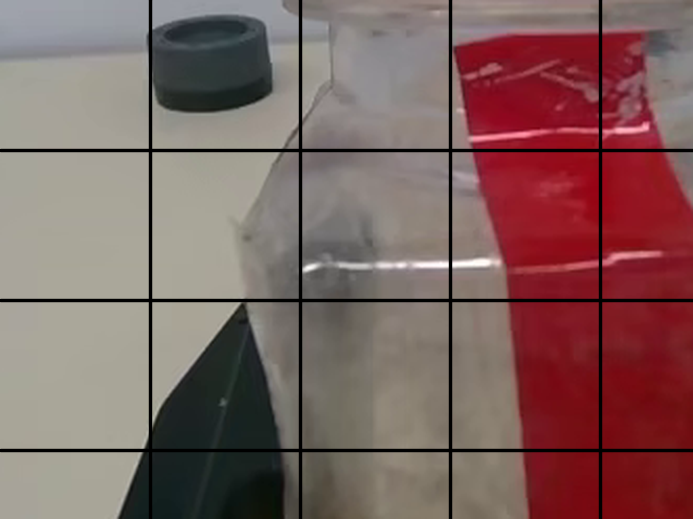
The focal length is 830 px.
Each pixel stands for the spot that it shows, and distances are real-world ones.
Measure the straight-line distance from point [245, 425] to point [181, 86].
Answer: roughly 37.7 cm
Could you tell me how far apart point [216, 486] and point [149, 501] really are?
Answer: roughly 0.6 cm
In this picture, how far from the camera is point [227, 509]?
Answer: roughly 6.5 cm
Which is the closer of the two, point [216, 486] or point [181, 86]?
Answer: point [216, 486]
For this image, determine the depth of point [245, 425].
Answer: roughly 7.0 cm
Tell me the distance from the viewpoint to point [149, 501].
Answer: roughly 6.7 cm
